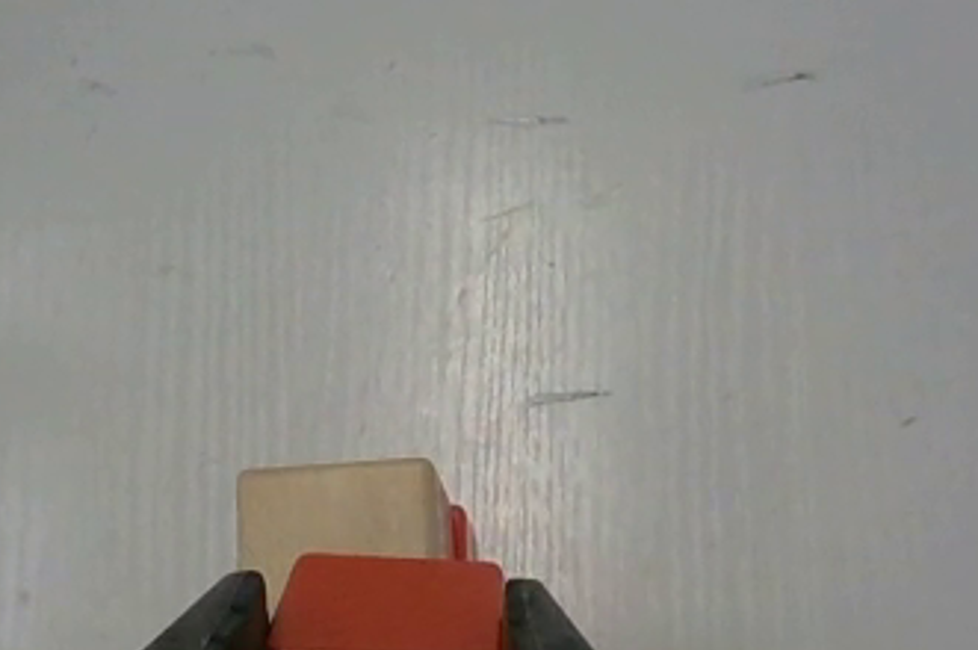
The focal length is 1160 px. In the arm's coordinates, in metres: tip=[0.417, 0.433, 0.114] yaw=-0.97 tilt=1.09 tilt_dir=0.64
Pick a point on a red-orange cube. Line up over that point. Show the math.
Red-orange cube: at (385, 642)
Going straight down, the gripper lands at: (382, 604)
Offset right in the picture: about 0.001 m
Offset up in the picture: about -0.006 m
Picture right, in the arm's axes = (cos(yaw), sin(yaw)) = (cos(-0.97), sin(-0.97)) = (0.565, -0.825)
Picture up, in the arm's axes = (-sin(yaw), cos(yaw)) = (0.825, 0.565)
Move = offset right * picture right + offset up * picture up = 0.001 * (0.565, -0.825) + (-0.006) * (0.825, 0.565) = (-0.004, -0.004) m
Target = tip + move = (0.417, 0.433) + (-0.004, -0.004) = (0.413, 0.429) m
Length of the move = sqrt((-0.004)^2 + (-0.004)^2) = 0.006 m
Lined up before the move (within 0.02 m)? 0.006 < 0.02, so yes
